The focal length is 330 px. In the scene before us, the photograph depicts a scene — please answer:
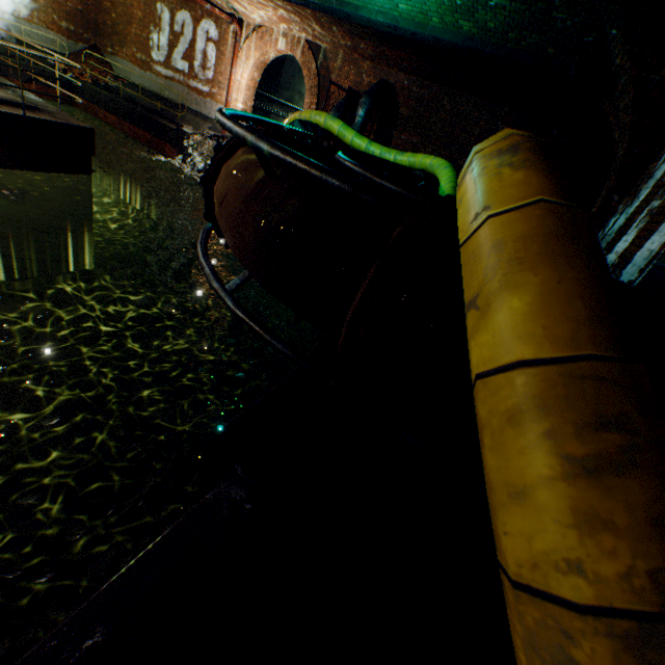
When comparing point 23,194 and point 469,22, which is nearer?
point 469,22

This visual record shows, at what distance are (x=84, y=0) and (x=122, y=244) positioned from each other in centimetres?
1293

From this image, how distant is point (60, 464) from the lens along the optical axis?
6957 mm

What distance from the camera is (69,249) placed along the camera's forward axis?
10.2 metres

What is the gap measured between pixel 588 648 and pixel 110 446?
8.96m

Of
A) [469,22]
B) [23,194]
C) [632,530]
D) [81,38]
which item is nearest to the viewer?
[632,530]

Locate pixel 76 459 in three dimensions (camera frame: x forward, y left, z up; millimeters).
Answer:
(7121, 5485, -2726)

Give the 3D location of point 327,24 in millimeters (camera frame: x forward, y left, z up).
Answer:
(10406, 146, 9642)

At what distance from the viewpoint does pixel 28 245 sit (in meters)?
9.30

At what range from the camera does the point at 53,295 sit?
32.8 ft

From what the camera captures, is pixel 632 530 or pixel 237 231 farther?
pixel 237 231

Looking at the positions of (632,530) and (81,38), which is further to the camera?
(81,38)

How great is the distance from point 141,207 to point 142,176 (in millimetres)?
1468

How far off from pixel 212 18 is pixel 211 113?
135 inches

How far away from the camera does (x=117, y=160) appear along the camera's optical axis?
16.2 metres

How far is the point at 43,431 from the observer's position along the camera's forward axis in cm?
737

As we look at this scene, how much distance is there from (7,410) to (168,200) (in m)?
11.0

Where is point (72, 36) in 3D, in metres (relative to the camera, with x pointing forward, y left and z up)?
(16.72, 13.09, 14.86)

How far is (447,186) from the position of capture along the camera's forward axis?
20.4 ft

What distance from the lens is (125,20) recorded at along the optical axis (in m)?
16.2

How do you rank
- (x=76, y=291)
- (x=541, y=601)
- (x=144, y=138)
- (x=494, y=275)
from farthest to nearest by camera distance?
(x=144, y=138), (x=76, y=291), (x=494, y=275), (x=541, y=601)

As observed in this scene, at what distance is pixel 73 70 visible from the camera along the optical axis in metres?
16.6

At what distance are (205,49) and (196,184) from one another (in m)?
6.09
